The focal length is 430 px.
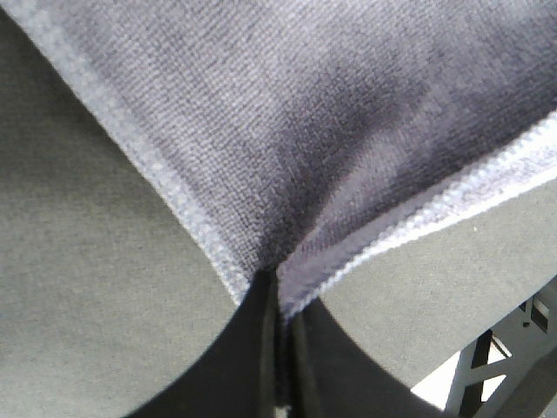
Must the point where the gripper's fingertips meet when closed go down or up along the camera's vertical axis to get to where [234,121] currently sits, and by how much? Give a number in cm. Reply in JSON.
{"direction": "up", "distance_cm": 5.1}

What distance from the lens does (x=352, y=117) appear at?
0.129 metres

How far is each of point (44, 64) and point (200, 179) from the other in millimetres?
49

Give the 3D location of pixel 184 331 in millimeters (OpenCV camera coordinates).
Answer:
(-37, 57, 174)

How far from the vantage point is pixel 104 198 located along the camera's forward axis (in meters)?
0.134

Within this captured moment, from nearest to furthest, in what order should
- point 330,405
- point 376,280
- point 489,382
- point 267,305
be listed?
point 330,405 → point 267,305 → point 376,280 → point 489,382

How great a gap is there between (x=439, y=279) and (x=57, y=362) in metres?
0.163

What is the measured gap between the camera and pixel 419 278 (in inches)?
7.58

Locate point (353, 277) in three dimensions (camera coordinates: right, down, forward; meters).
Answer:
(0.033, 0.037, 0.182)

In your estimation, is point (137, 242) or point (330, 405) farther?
point (137, 242)

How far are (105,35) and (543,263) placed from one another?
0.694 ft

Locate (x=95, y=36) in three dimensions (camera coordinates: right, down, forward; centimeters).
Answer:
(-4.5, -3.8, 10.7)

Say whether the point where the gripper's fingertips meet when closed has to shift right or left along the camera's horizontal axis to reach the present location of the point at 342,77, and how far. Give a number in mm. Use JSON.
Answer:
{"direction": "right", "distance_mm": 19}

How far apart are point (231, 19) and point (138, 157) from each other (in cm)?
4.4

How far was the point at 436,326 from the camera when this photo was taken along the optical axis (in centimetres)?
21.6

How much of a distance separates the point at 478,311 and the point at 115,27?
0.674 feet

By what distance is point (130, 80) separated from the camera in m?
0.112

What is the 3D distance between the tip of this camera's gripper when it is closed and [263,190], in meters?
0.033

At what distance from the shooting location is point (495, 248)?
7.63 inches

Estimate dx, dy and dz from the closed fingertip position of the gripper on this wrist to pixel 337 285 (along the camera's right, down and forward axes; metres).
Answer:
(0.026, 0.009, 0.061)

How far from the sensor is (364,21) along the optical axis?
0.396ft

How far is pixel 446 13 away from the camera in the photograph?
4.93 inches

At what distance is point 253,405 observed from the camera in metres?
0.061

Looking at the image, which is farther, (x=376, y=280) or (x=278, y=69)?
(x=376, y=280)

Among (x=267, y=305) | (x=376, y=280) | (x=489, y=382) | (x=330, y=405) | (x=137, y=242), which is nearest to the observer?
(x=330, y=405)

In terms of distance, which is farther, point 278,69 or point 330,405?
point 278,69
